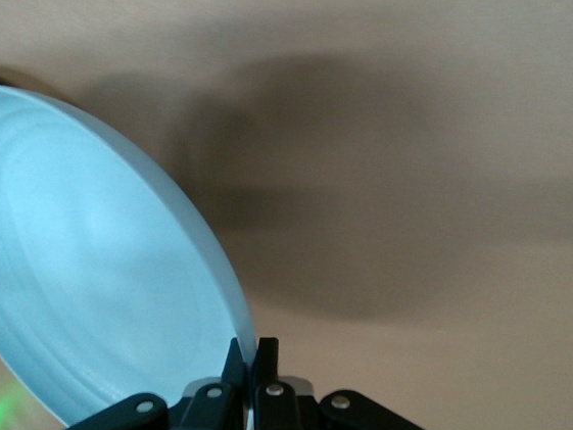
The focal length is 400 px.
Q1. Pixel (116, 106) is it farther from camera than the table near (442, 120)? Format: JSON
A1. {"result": true}

